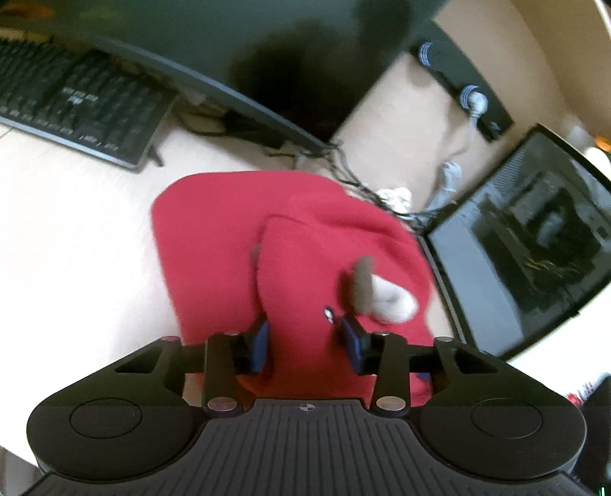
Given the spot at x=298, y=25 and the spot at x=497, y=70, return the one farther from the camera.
spot at x=497, y=70
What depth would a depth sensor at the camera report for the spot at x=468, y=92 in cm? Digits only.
39.2
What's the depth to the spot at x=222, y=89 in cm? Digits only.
25.5
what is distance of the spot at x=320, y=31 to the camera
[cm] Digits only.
23.1
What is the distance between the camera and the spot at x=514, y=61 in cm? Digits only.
33.9
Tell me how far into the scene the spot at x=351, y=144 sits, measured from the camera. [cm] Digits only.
48.1
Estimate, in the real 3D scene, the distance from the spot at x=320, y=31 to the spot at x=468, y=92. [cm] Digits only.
32.3
